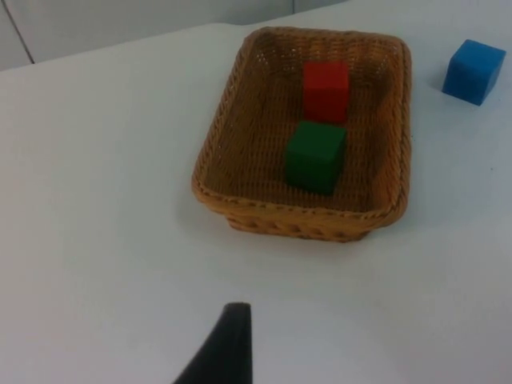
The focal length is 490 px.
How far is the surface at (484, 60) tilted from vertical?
approx. 89°
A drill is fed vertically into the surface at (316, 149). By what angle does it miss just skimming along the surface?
approx. 88°
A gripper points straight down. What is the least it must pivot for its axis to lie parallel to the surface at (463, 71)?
approx. 0°
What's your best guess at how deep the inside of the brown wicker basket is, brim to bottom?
approx. 2.2 inches
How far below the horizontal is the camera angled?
approx. 49°
